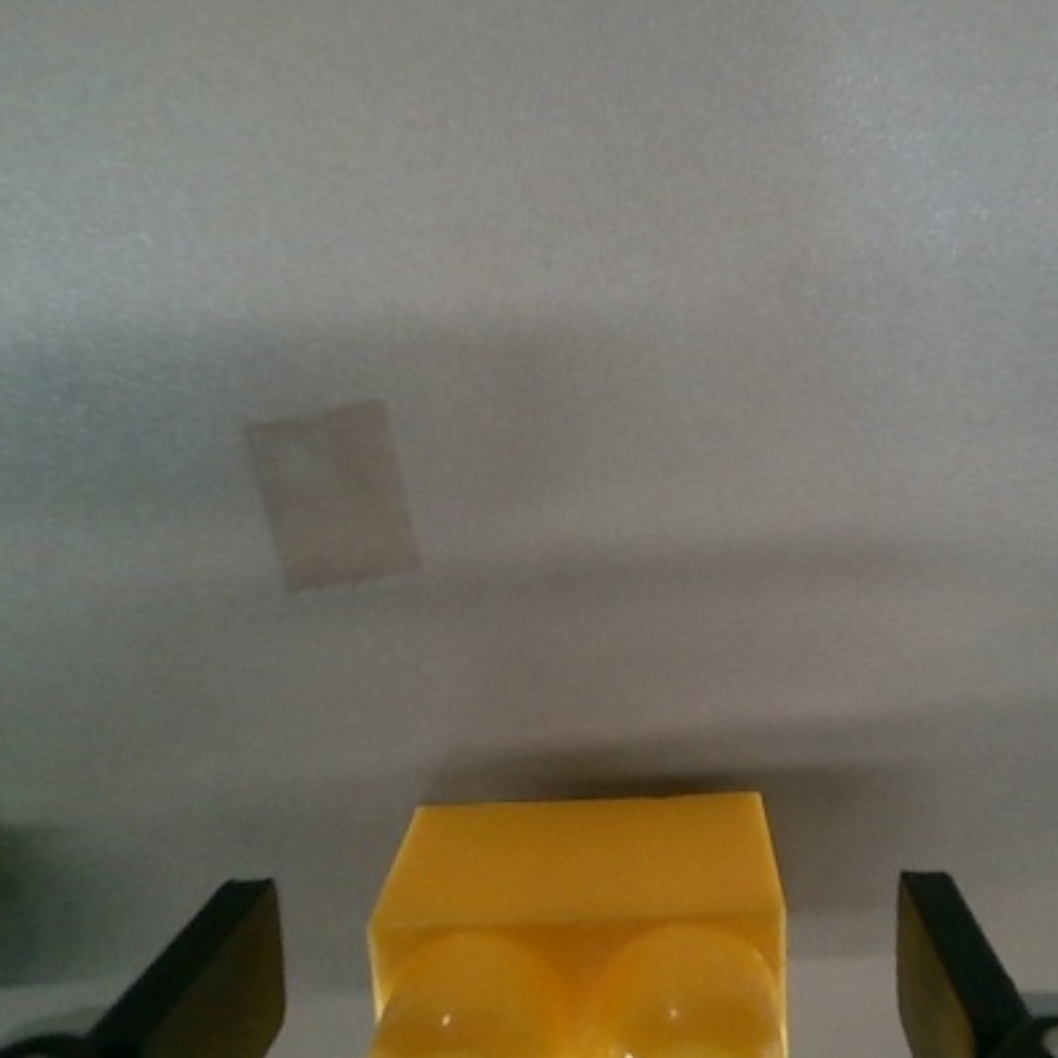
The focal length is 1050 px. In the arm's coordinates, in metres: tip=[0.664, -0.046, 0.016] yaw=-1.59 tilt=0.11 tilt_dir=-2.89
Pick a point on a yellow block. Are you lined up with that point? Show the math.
Yellow block: at (563, 946)
Spot straight below the gripper: (594, 896)
Gap right in the picture ≈ -0.005 m
Gap up in the picture ≈ -0.004 m
Picture right, in the arm's axes = (cos(yaw), sin(yaw)) = (cos(-1.59), sin(-1.59)) = (-0.019, -1.000)
Picture up, in the arm's axes = (-sin(yaw), cos(yaw)) = (1.000, -0.019)
Move = gap right × picture right + gap up × picture up = -0.005 × (-0.019, -1.000) + (-0.004) × (1.000, -0.019) = (-0.004, 0.005) m
Target = tip + move = (0.664, -0.046) + (-0.004, 0.005) = (0.660, -0.041) m
Distance to move = √((-0.004)² + 0.005²) = 0.006 m
Lined up (within 0.02 m)? 0.006 < 0.02, so yes
